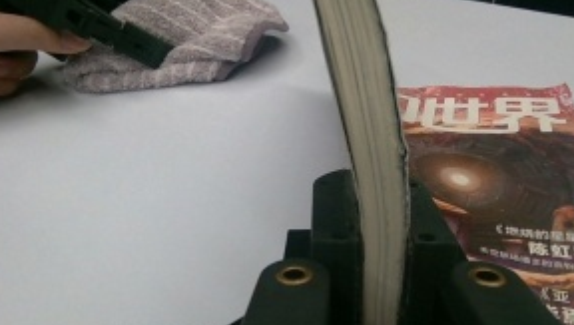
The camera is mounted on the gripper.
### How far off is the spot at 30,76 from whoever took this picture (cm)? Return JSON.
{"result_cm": 40.4}

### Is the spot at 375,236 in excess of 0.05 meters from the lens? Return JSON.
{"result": true}

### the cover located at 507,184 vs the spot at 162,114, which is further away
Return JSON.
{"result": "spot at 162,114"}

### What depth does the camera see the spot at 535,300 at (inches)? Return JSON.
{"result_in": 2.5}

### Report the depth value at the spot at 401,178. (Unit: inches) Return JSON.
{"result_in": 2.8}

